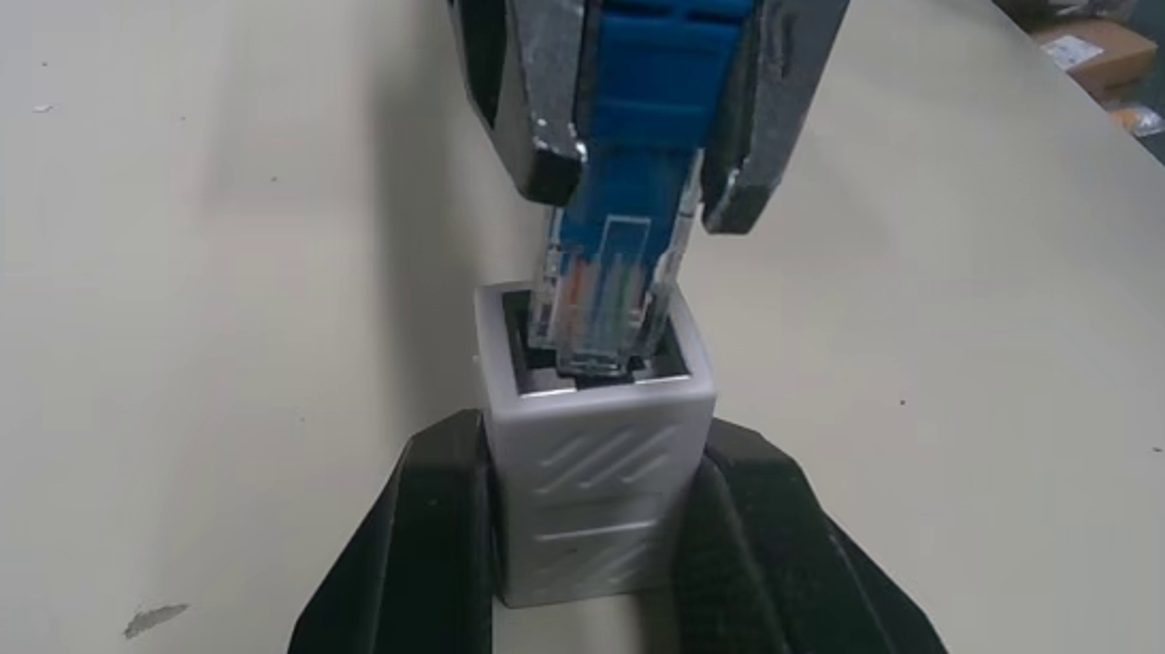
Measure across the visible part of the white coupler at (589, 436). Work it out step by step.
Real span: about 2.1 cm
Opposite edges: (489, 448), (709, 423)
Span in pixels = sqrt((709 - 489)^2 + (448 - 423)^2) = 221 px
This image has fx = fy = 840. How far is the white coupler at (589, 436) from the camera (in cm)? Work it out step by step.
Depth = focal length * real span / span in pixels = 840 * 2.1 / 221 = 8.0 cm
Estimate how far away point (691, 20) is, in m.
0.062
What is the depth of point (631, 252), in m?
0.072
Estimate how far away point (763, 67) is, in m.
0.065
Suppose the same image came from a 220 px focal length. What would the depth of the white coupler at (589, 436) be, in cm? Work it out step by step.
Depth = focal length * real span / span in pixels = 220 * 2.1 / 221 = 2.1 cm
